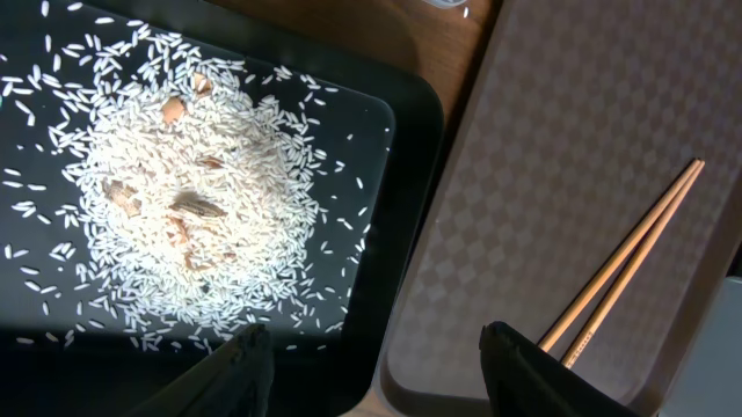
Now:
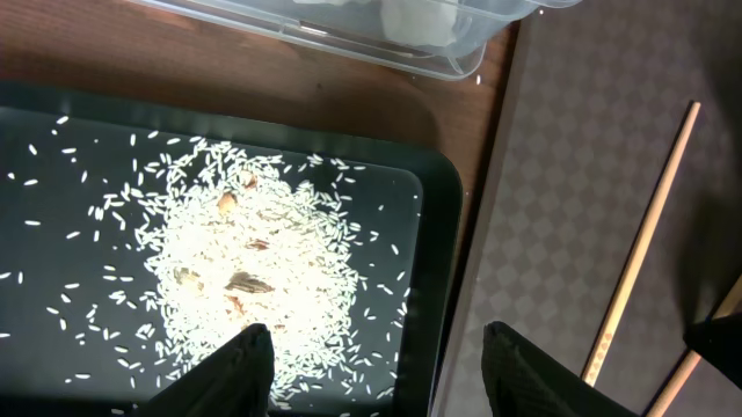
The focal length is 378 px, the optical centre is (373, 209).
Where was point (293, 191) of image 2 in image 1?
[255, 106]
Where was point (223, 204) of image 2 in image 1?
[168, 110]
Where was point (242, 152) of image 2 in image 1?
[196, 50]
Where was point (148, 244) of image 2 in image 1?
[68, 148]
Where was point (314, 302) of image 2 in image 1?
[269, 232]
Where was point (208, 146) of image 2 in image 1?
[151, 35]
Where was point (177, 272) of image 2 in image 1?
[107, 185]
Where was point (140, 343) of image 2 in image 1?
[56, 264]
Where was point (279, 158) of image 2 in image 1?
[241, 64]
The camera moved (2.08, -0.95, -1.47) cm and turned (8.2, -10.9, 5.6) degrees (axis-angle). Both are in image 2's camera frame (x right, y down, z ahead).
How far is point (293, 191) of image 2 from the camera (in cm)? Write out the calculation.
Same point in image 1: (255, 106)
Lens distortion: small
Corrected for the turn = (255, 106) rotated by (-8.2, 10.9, -5.6) degrees = (326, 173)
Shift in x = 326 - 293 = 33 px
Pixels from centre = 326 - 373 = -47 px
Depth = (focal length * move right - pixels from centre * move ahead) / shift = (378 * 2.08 - (-47) * (-1.47)) / 33 = (786.24 - 69.09) / 33 = 717.15 / 33 = 21.7 cm
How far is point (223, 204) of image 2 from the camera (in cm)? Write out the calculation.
Same point in image 1: (168, 110)
Lens distortion: small
Corrected for the turn = (168, 110) rotated by (-8.2, 10.9, -5.6) degrees = (251, 187)
Shift in x = 251 - 223 = 28 px
Pixels from centre = 251 - 373 = -122 px
Depth = (focal length * move right - pixels from centre * move ahead) / shift = (378 * 2.08 - (-122) * (-1.47)) / 28 = (786.24 - 179.34) / 28 = 606.9 / 28 = 21.7 cm
